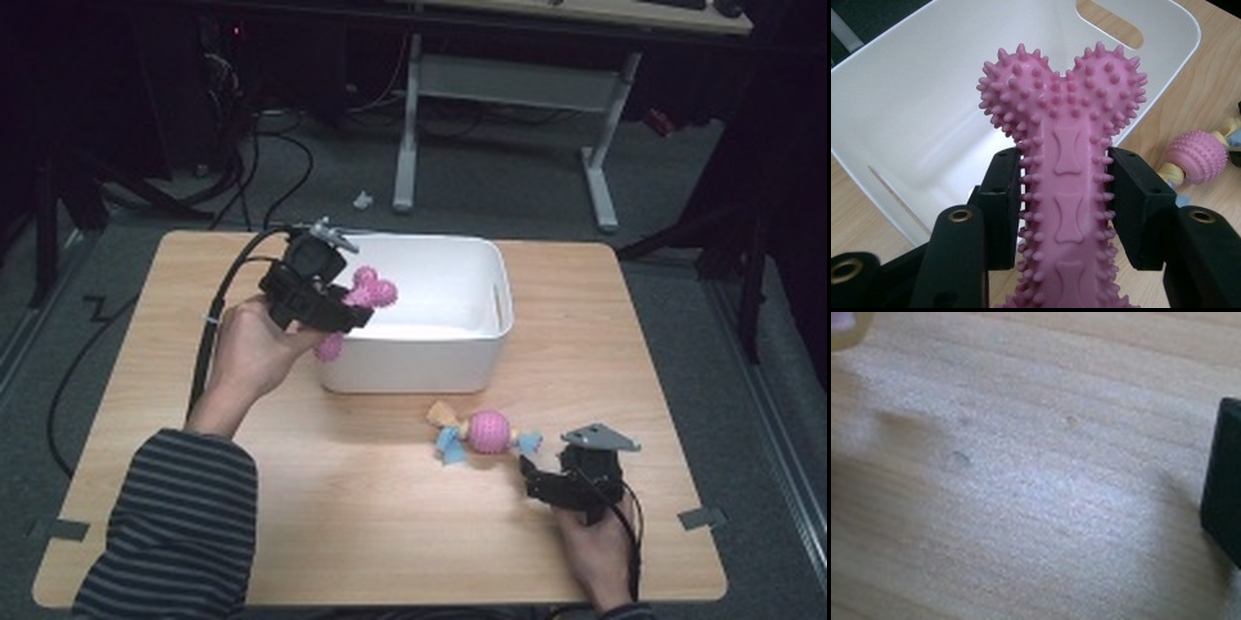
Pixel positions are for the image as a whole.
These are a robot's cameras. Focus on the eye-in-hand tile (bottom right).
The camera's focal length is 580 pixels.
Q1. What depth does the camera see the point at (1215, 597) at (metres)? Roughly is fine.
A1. 0.10

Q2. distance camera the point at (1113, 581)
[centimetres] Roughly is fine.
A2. 10

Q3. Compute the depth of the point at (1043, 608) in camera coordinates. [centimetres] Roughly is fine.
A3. 10

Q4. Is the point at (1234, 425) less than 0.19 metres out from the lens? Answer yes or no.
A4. Yes.

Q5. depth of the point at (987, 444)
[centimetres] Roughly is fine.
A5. 11

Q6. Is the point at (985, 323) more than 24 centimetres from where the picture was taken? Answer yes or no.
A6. No.

